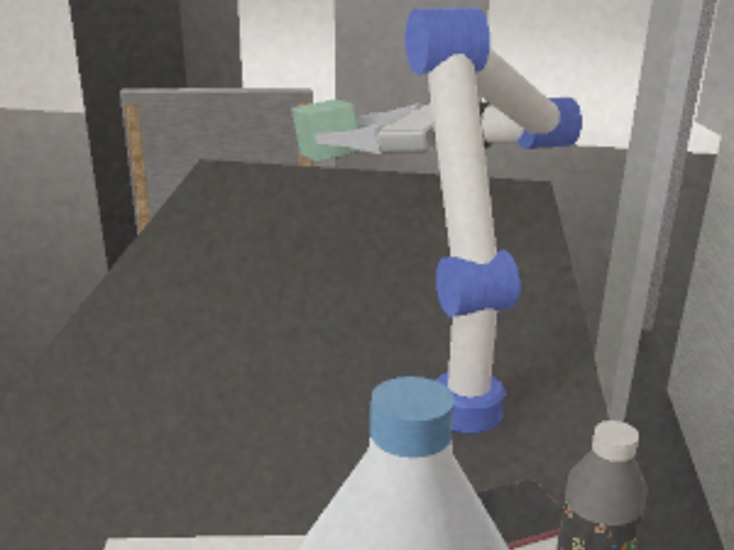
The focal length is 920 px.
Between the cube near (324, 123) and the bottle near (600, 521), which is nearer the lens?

the bottle

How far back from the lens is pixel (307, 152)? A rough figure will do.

Looks like 119 cm.

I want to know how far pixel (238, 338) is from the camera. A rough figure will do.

About 102 cm.

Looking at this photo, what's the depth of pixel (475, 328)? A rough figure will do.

About 82 cm.

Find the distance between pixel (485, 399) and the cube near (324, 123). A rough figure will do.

Straight line: 45 cm.

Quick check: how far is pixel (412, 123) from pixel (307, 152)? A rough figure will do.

~17 cm

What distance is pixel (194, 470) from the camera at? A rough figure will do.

Somewhere near 80 cm.

